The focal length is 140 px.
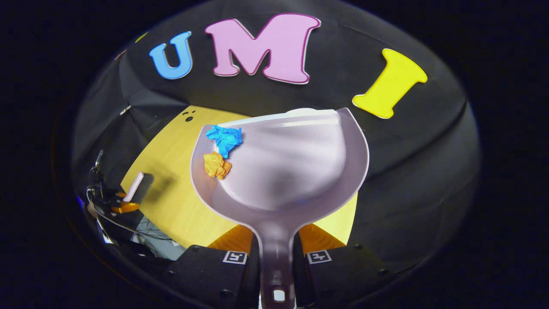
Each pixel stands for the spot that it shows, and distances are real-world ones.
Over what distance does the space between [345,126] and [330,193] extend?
9.5 cm

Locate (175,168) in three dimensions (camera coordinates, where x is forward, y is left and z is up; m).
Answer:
(0.396, 0.357, -0.045)

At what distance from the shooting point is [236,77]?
39.7cm

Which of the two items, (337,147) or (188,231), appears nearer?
(337,147)

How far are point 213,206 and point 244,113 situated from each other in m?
0.537

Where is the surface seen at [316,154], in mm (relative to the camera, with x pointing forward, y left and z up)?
(157, -49, 4)

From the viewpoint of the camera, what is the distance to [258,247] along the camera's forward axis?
0.261 feet

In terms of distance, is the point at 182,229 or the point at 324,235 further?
the point at 182,229

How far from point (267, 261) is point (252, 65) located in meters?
0.501

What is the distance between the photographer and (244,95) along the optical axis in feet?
1.572

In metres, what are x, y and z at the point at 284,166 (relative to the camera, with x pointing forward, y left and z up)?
(0.159, -0.010, -0.012)

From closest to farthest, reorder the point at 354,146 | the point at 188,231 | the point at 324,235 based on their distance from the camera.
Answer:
1. the point at 324,235
2. the point at 354,146
3. the point at 188,231

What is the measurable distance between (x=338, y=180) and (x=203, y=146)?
17.3 centimetres

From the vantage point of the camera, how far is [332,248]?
6.3 cm

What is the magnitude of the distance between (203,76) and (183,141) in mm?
319

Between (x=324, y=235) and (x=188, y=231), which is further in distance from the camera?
(x=188, y=231)

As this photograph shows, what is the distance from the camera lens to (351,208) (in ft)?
1.100

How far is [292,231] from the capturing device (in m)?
0.101

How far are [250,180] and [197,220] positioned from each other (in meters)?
0.302

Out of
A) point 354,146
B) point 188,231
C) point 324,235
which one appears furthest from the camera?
point 188,231

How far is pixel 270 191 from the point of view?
148 millimetres

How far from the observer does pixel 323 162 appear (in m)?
0.152

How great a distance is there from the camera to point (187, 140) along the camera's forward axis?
0.473 m
